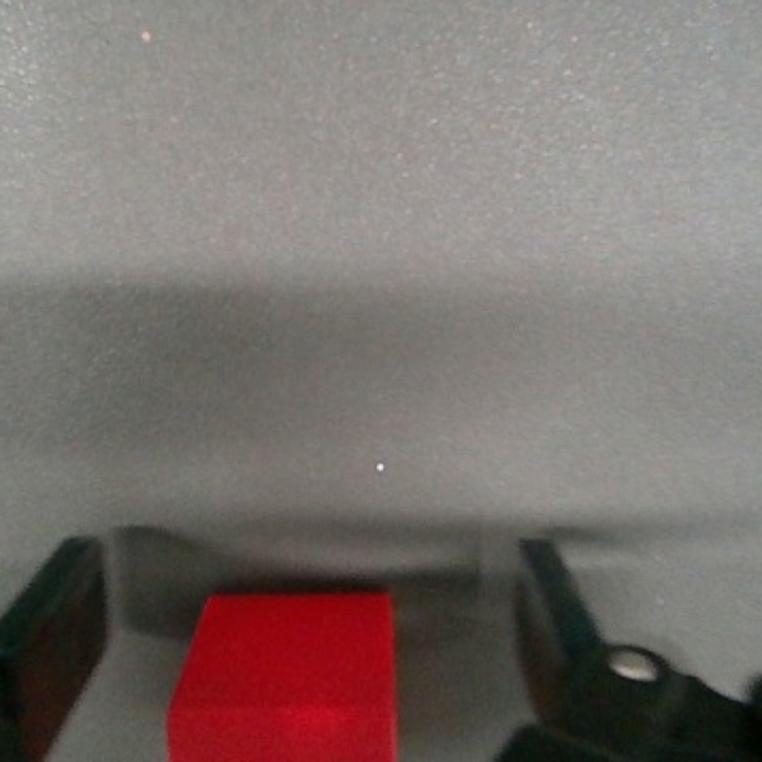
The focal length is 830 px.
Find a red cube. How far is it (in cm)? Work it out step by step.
Location: (286, 694)
Edges: (175, 694), (394, 694)
Size in pixels = 394 - 175 = 219 px
Actual size ≈ 3.4 cm
Distance = focal length * actual size / size in pixels = 830 * 3.4 / 219 = 12.9 cm
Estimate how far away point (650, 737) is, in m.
0.094
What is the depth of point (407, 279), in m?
0.148
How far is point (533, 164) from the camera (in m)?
0.146
